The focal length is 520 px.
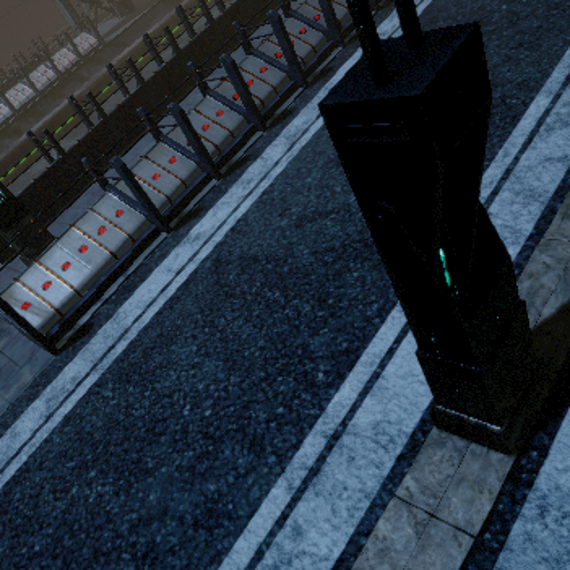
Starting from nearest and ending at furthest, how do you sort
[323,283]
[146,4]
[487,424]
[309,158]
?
[487,424] < [323,283] < [309,158] < [146,4]

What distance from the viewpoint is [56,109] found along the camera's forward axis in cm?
1875

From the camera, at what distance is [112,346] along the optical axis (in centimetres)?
605

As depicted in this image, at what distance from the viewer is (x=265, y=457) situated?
410cm

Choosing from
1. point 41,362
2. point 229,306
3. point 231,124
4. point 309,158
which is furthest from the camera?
point 231,124

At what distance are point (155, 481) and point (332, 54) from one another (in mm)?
7896

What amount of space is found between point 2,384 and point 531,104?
7167 mm

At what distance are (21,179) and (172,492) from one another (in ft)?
52.8

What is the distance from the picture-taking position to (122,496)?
4.39 metres

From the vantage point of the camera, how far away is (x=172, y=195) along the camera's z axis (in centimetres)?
769

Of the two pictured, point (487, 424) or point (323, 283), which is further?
point (323, 283)

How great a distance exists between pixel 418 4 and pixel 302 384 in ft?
25.5

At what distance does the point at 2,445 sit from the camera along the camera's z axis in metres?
5.59

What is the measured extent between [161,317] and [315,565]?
3.49 meters

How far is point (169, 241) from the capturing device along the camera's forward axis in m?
7.29

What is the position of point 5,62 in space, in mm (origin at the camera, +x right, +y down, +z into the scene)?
(-17523, -13797, 31617)

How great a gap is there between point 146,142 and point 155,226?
4.00 m

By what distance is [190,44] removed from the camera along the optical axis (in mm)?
11769

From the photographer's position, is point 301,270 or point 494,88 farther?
point 494,88

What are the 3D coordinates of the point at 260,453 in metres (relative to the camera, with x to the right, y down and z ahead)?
(-0.22, 1.37, 4.14)

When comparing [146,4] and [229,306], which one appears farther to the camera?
[146,4]

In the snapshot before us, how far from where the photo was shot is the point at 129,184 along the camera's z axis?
691 centimetres

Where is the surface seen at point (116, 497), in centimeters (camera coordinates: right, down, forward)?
(-152, 189, 441)
